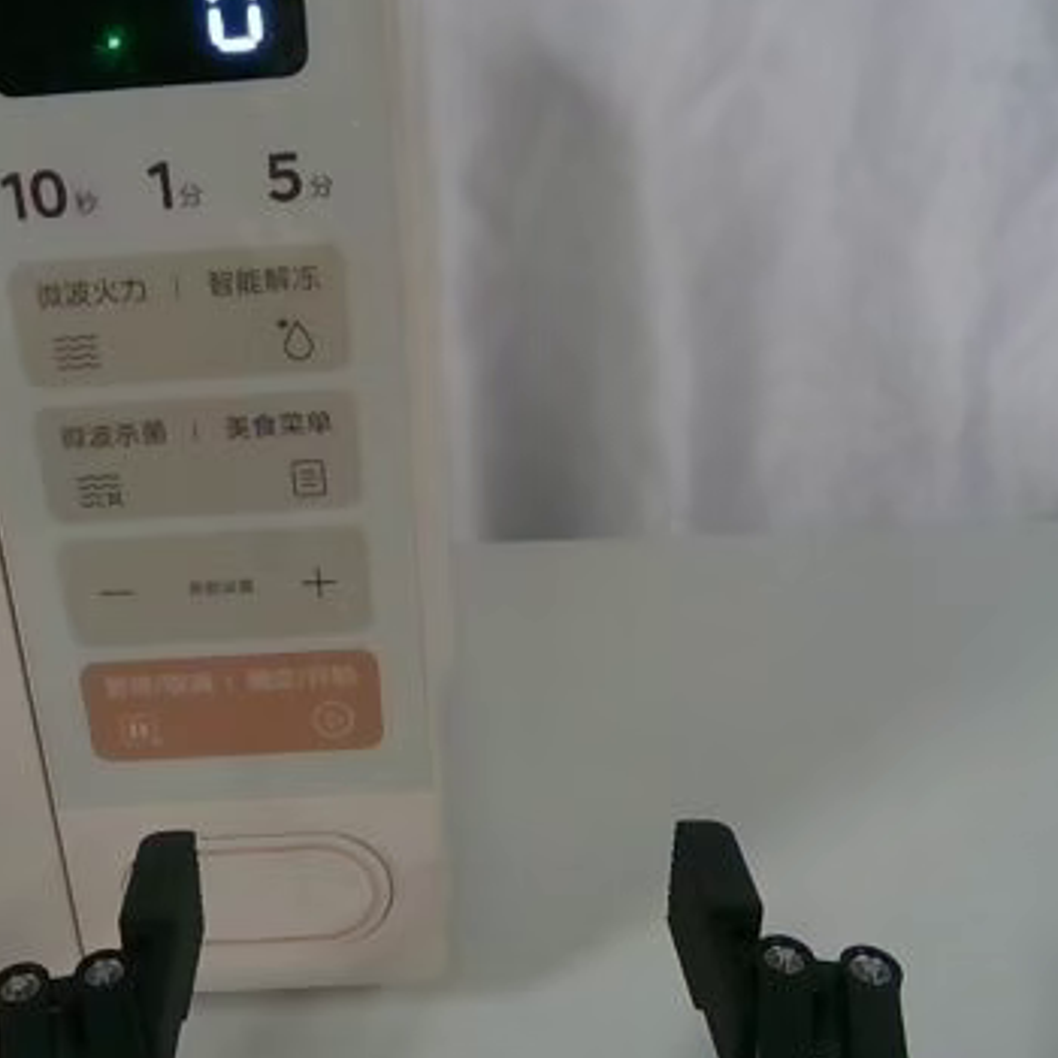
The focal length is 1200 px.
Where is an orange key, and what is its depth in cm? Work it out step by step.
Location: (228, 705)
Edges: (90, 715), (379, 697)
Apparent size = sqrt((379 - 90)^2 + (715 - 697)^2) = 290 px
Real size: about 5.8 cm
Distance = focal length * real size / apparent size = 1200 * 5.8 / 290 = 24.0 cm
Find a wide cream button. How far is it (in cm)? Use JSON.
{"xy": [291, 890], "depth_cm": 25.3}
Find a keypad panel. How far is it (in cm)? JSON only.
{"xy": [185, 494], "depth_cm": 21.9}
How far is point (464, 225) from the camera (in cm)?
53.9
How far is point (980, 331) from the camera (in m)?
0.544
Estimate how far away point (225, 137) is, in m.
0.196
